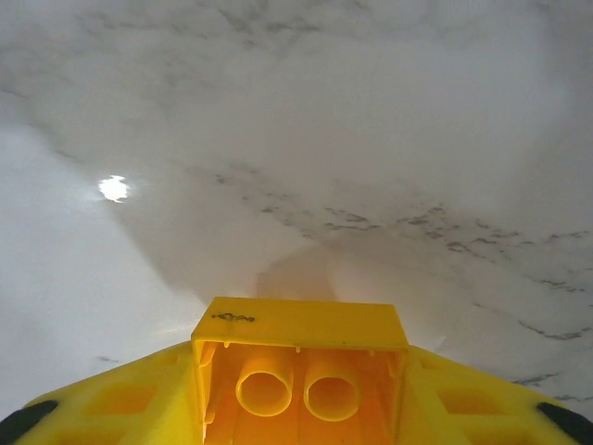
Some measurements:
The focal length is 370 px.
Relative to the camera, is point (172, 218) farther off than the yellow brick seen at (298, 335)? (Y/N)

Y.

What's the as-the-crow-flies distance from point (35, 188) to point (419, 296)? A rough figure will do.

5 inches.

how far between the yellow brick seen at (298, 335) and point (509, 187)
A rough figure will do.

3 inches.

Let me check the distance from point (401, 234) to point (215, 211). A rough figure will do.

2 inches.

